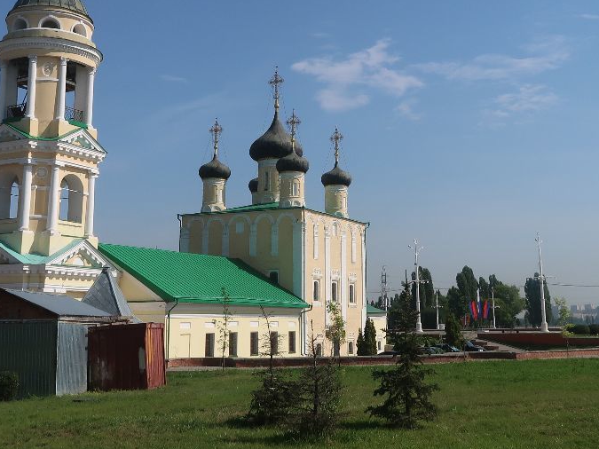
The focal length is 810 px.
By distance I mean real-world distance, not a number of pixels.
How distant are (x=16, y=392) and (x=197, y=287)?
17023mm

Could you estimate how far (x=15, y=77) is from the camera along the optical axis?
1345 inches

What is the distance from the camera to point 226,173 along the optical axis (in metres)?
50.5

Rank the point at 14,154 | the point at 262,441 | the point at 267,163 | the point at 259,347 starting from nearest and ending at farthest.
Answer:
the point at 262,441 < the point at 14,154 < the point at 259,347 < the point at 267,163

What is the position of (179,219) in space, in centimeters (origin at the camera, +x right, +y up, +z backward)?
(-746, 34, -5068)

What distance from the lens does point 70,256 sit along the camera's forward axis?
32.9 m

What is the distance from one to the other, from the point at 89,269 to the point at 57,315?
470 inches

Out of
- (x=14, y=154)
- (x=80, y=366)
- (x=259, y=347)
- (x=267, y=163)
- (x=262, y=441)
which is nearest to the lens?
(x=262, y=441)

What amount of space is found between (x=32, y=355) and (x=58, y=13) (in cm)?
1725

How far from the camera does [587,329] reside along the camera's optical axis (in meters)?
65.0

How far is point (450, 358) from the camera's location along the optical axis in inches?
1272

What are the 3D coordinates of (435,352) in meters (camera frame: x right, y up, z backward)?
(5.95, -5.57, -36.09)

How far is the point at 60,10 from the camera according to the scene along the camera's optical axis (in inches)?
1314

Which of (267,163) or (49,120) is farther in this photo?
(267,163)

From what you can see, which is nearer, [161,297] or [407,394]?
[407,394]

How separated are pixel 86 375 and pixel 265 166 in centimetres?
3095

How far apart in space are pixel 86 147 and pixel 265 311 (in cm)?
1347

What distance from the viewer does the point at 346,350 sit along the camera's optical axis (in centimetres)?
4959

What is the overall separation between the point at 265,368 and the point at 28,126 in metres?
13.6

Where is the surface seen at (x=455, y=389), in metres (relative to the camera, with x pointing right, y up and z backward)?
(3.96, -4.16, -20.95)

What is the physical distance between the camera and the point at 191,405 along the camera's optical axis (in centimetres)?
1831

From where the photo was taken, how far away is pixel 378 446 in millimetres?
12370
